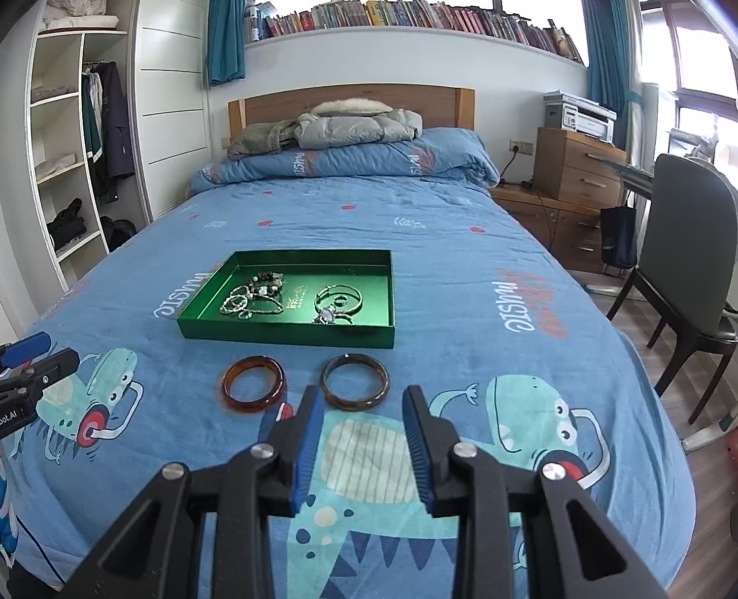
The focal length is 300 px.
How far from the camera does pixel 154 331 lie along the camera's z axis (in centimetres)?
39.1

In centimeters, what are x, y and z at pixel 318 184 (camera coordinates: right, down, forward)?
(-20.7, -47.7, 117.8)

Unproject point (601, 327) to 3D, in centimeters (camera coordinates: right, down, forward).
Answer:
(39.3, 4.1, 39.9)

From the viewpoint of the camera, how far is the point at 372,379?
0.326m

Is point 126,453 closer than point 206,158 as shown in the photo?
Yes

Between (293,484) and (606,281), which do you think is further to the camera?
(606,281)

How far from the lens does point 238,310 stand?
1.381 feet

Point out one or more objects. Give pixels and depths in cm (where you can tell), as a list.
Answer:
- darker brown bangle (355, 381)
- amber bangle (253, 384)
- green tray (289, 338): 36.4 cm

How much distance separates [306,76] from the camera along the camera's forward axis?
1.499 m

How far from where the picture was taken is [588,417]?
254 millimetres

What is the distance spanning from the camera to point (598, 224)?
141.4 cm

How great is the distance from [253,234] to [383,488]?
667mm

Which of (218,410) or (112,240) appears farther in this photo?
(112,240)

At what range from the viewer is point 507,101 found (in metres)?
1.463

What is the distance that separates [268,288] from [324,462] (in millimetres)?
299

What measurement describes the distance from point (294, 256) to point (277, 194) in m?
0.685

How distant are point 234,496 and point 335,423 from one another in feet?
0.773

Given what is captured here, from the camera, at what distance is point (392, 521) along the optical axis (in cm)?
19.6
